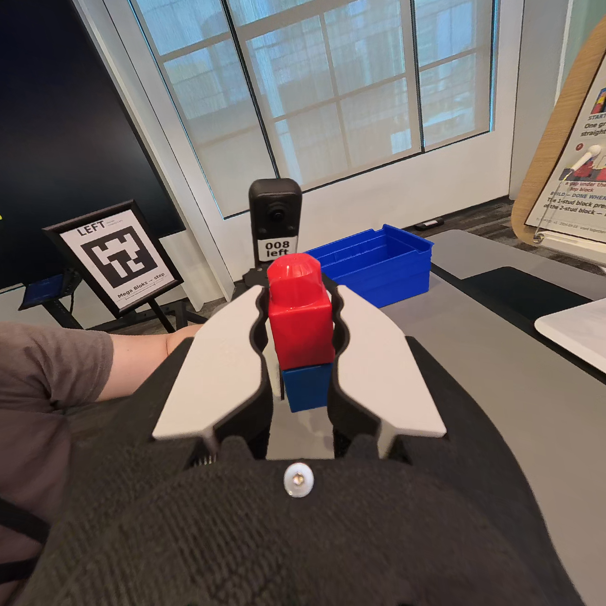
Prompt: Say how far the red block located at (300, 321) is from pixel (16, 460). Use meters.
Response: 0.39

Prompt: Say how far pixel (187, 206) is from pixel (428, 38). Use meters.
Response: 2.68

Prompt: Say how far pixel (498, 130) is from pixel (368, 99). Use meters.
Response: 1.39

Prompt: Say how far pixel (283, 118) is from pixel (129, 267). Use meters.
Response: 2.36

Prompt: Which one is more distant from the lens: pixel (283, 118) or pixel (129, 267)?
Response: pixel (283, 118)

